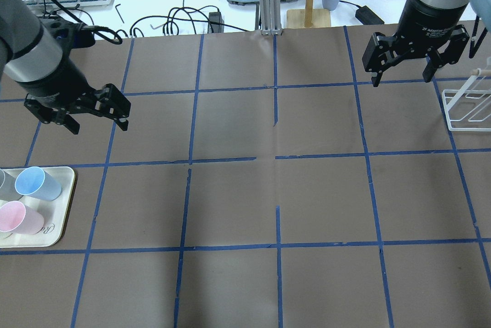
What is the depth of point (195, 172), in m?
0.876
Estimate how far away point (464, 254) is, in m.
0.755
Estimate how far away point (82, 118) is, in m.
0.984
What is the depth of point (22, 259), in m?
0.804
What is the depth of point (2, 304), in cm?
76.7
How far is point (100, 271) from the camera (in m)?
0.781
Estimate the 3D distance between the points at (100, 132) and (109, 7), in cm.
65.6
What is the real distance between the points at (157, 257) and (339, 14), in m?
1.038
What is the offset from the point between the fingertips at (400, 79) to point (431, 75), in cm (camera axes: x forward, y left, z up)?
-2.3, -4.5, 0.1
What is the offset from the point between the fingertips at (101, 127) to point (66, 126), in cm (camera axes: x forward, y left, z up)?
-2.8, 4.7, -0.1
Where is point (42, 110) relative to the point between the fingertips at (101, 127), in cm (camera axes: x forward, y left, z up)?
-6.3, 6.3, 2.2
